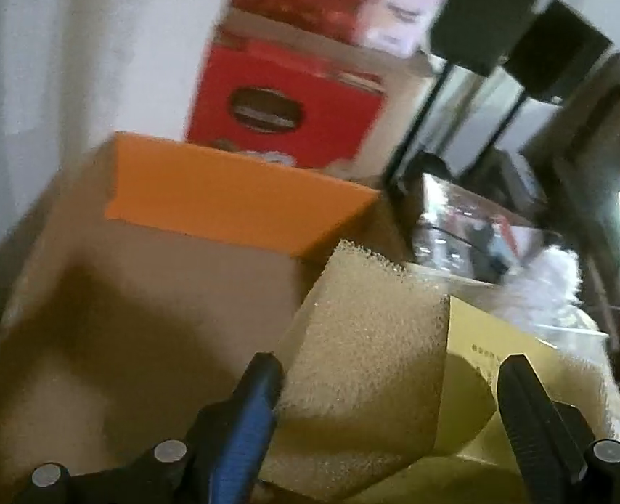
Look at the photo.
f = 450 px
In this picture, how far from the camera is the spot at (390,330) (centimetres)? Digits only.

12.3

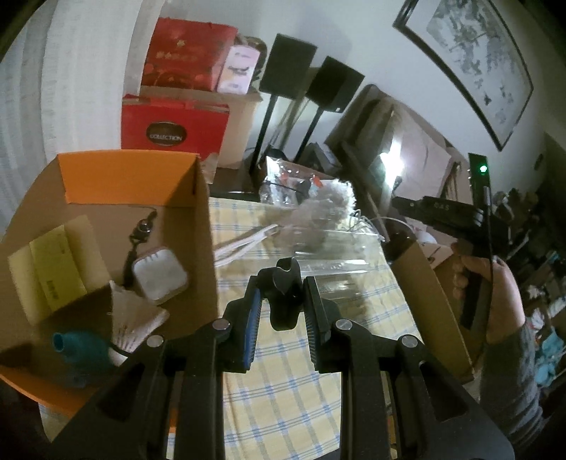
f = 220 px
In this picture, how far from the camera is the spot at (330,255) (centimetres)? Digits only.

37.2

